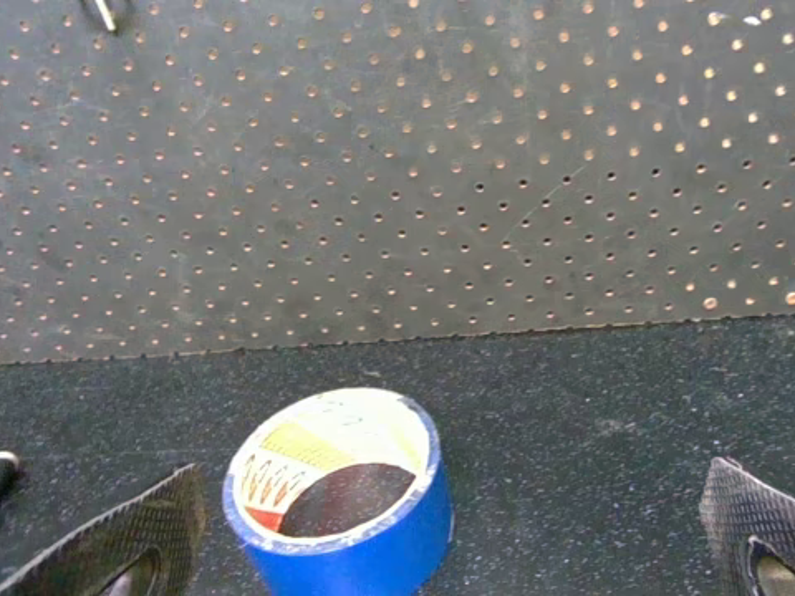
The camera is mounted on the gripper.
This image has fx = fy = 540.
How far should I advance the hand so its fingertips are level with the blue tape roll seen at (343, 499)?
~0.118 metres
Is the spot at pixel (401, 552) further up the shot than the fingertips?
no
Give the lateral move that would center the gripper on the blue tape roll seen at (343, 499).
left: 0.058 metres
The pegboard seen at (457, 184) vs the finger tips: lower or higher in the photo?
higher
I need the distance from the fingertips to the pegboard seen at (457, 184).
~0.245 metres
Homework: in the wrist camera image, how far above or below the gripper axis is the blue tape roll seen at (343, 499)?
down: 0.141 metres
